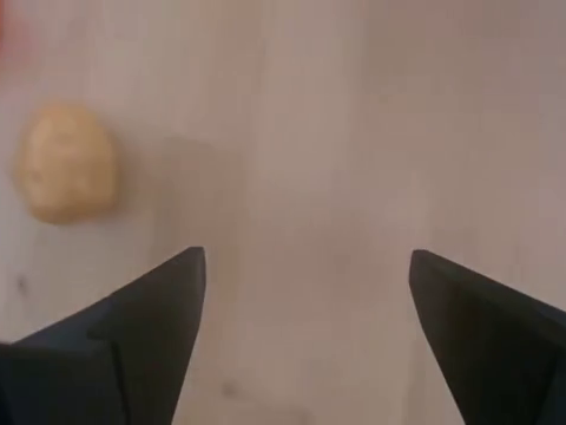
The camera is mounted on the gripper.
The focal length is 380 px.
Operator: Someone sees this photo directly on a screen. Which half, right or left, should they look at to find the tan potato at pixel (66, 165)?
Robot: left
Operator: If the robot grabbed at the view's centre and missed the tan potato at pixel (66, 165), which way should the next attempt move, right or left?
Robot: left
